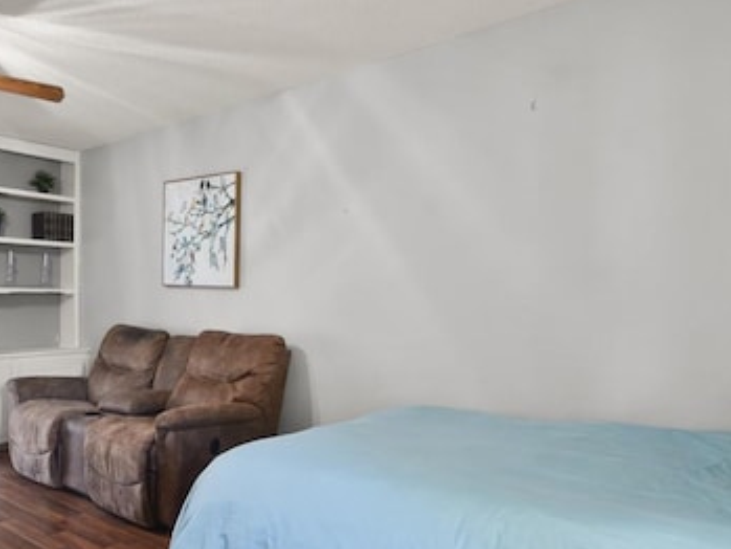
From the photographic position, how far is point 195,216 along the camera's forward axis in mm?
4382

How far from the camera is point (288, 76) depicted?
372 cm

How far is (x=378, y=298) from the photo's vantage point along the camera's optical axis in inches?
137

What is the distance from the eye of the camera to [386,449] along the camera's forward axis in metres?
2.12

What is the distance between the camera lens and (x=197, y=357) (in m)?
3.97

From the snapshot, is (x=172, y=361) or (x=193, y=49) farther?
(x=172, y=361)

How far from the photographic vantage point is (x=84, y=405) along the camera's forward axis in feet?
13.6

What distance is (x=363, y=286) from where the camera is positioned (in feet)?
11.7

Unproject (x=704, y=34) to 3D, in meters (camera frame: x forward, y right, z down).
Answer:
(2.66, 1.26, -0.90)

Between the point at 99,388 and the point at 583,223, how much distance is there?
337 cm

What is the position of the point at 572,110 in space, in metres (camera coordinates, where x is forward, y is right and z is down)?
(2.94, 0.87, -0.70)

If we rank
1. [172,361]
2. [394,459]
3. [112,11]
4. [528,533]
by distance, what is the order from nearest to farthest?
[528,533] → [394,459] → [112,11] → [172,361]

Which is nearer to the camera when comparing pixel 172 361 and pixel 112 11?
pixel 112 11

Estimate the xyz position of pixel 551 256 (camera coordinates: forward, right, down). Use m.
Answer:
(2.97, 0.80, -0.07)

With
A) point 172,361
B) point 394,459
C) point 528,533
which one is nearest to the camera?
point 528,533

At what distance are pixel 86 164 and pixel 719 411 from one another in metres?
4.84

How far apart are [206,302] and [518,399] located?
2257 mm

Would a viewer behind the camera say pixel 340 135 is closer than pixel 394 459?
No

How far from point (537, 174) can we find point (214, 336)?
2.14m

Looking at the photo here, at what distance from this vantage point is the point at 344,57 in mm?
3480

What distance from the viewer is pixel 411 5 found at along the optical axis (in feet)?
9.48

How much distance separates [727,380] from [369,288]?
166 cm

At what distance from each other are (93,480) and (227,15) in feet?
8.43
